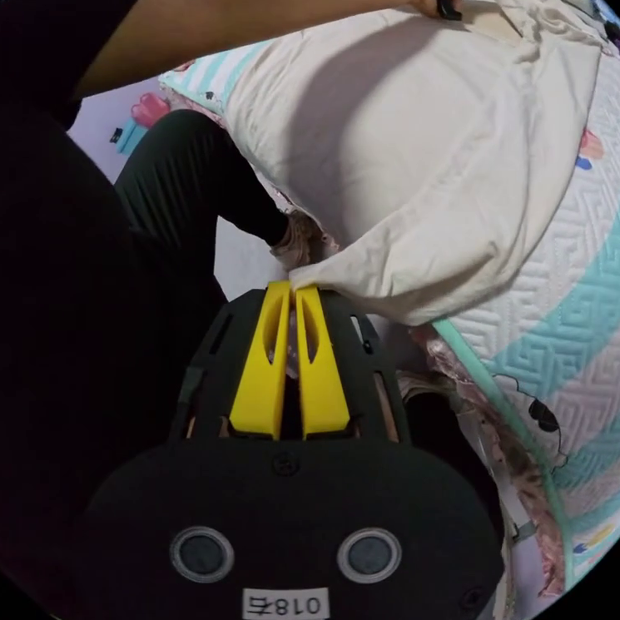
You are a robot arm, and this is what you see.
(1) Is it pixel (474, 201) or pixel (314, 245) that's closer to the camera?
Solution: It's pixel (474, 201).
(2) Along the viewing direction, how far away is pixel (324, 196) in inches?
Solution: That's 8.2 inches.
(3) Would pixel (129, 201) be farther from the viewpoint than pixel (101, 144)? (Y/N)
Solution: N
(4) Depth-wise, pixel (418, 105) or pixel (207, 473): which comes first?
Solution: Pixel (207, 473), I think.
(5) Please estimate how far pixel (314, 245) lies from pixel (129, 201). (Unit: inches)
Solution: They're about 21.3 inches apart.
